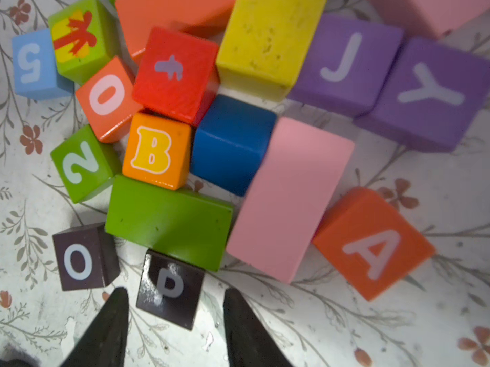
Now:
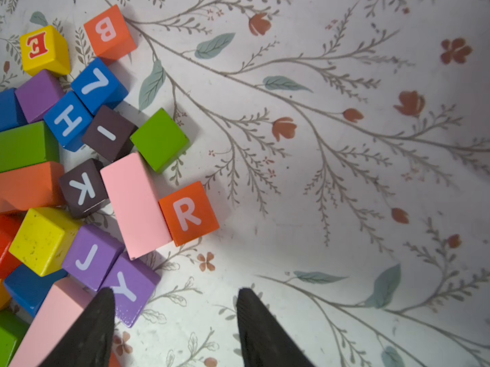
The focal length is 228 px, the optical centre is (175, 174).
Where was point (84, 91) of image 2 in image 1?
out of view
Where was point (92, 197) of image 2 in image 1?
out of view
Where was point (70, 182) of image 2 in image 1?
out of view
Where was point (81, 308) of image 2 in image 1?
[349, 140]
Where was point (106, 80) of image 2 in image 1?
out of view
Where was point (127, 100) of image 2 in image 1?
out of view
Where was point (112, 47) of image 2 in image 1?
out of view
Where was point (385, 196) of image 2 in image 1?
out of view
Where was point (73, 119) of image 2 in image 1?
out of view
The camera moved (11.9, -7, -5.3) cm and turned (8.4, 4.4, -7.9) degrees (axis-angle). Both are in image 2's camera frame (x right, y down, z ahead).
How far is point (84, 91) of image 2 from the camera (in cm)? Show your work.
In image 1: out of view, so can't triangulate
Depth ≈ 16.8 cm
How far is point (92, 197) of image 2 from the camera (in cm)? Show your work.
In image 1: out of view, so can't triangulate
Depth ≈ 15.5 cm
